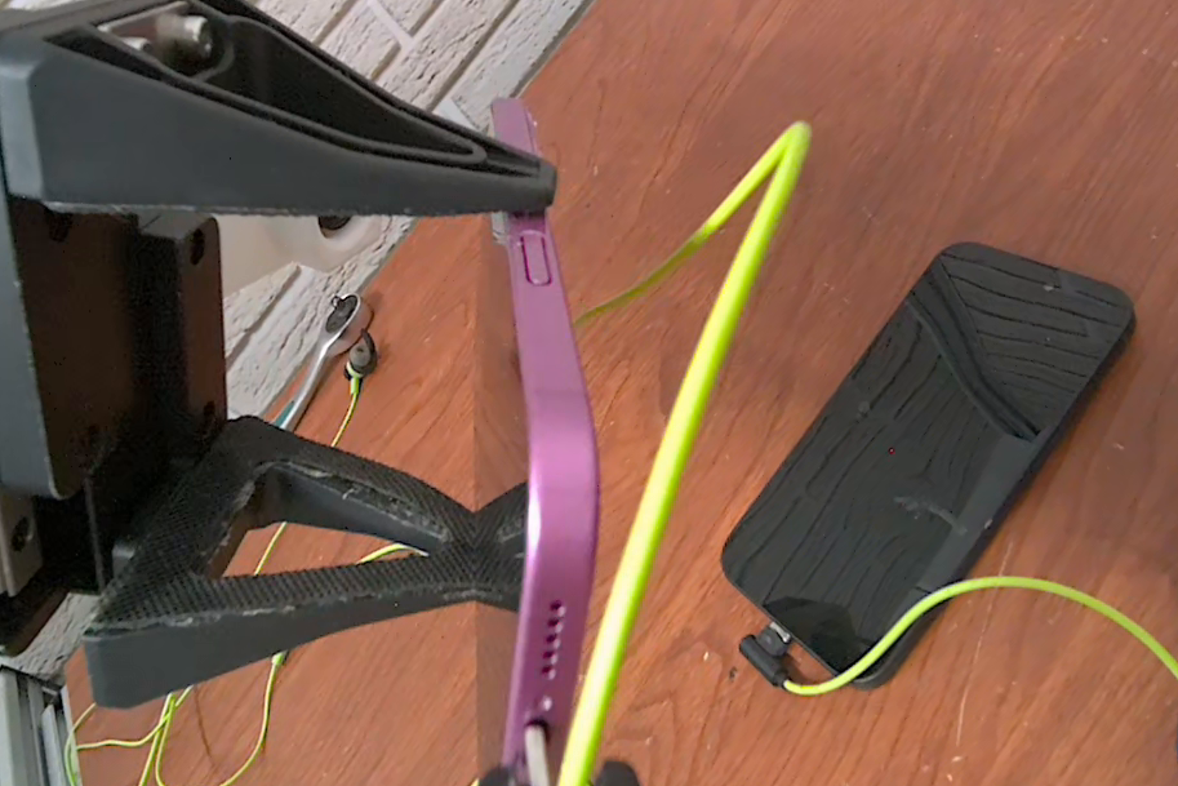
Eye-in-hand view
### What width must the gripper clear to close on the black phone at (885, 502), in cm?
6.7 cm

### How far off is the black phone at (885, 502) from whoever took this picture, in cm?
28.2 cm

